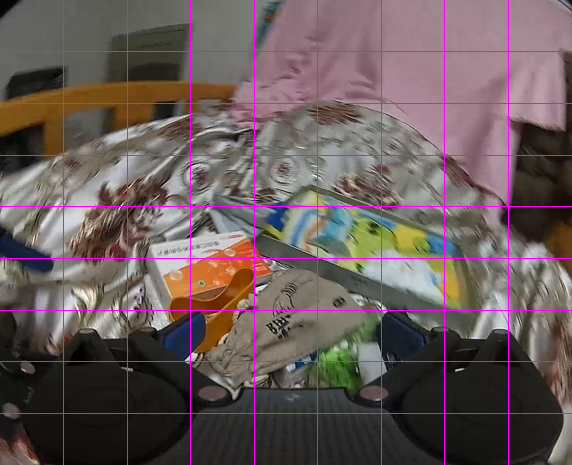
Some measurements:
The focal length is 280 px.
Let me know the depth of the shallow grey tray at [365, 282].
It's about 34.8 cm away.
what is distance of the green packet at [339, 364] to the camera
The depth is 22.1 cm.
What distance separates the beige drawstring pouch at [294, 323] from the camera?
The beige drawstring pouch at [294, 323] sits about 22.6 cm away.
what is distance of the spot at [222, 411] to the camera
The depth is 4.9 cm.
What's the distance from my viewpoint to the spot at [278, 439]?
Around 4.1 cm.
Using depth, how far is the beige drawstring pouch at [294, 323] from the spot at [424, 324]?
Looks like 21.1 cm.
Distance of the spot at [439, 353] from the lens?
Roughly 7.0 cm.
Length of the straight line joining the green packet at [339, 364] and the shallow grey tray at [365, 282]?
Best guess: 14.8 cm.
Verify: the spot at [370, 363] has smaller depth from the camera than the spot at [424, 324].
Yes
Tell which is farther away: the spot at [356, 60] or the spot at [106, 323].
The spot at [356, 60] is further.
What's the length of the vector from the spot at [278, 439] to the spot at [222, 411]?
~1.4 cm
